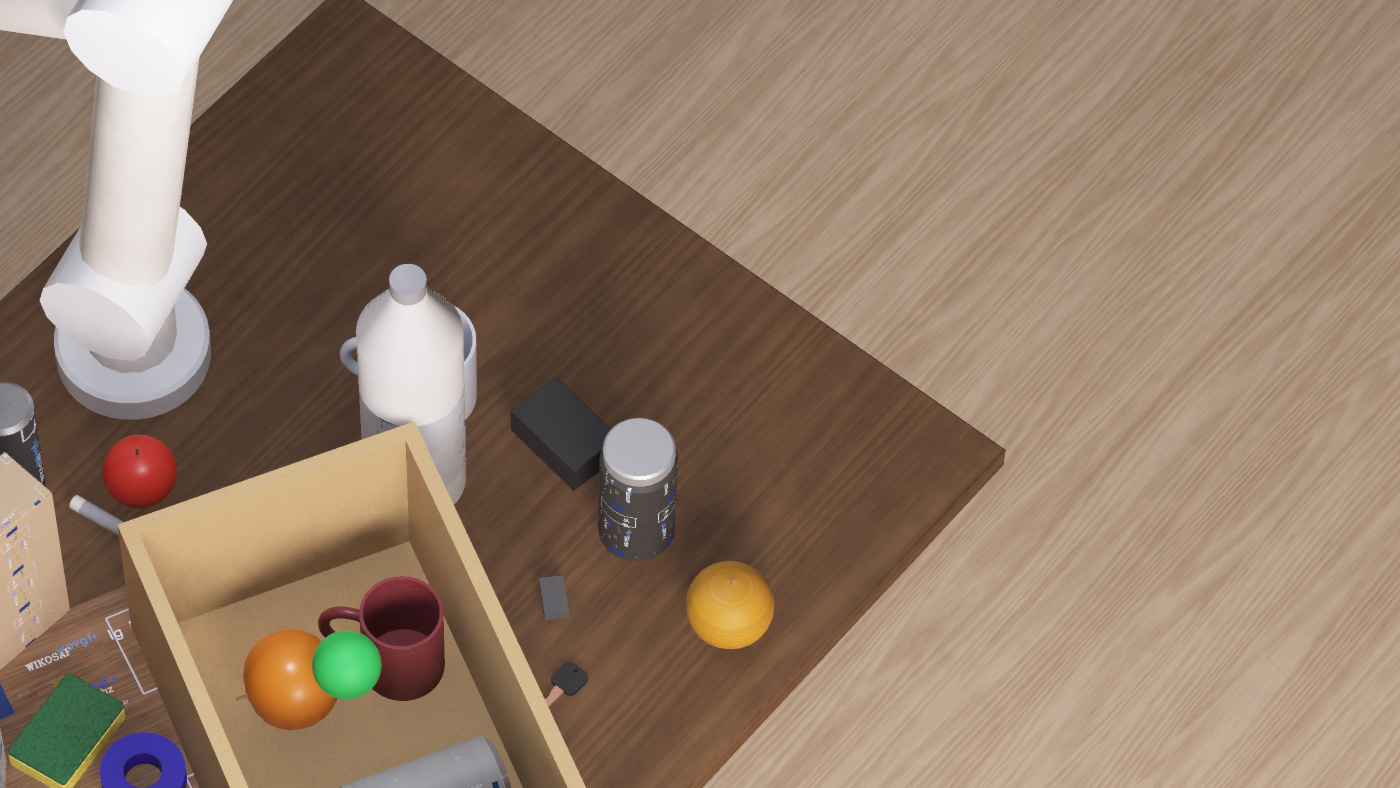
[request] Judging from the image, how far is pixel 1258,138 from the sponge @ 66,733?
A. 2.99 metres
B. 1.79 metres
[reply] B.
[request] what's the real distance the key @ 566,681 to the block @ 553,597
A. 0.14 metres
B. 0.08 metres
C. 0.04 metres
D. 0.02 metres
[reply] B.
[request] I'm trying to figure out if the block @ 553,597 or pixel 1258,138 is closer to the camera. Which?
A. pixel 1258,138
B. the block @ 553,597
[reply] B.
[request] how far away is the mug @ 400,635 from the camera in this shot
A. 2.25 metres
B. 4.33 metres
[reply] B.
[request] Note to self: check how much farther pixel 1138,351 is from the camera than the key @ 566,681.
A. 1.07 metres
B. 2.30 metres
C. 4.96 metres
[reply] A.
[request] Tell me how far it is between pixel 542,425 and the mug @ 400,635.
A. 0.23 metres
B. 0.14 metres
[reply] A.
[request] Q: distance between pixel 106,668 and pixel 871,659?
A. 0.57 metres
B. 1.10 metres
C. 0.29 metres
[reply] B.
